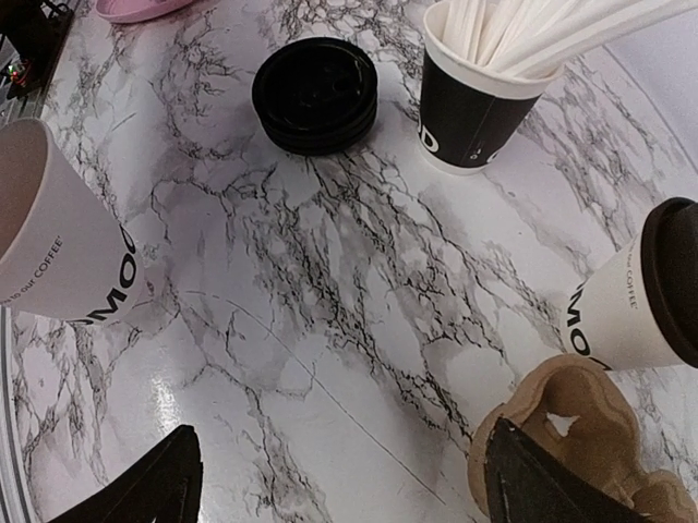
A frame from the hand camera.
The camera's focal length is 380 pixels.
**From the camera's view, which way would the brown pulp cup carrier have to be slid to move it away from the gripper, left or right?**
right

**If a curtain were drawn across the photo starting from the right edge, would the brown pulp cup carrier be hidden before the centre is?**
yes

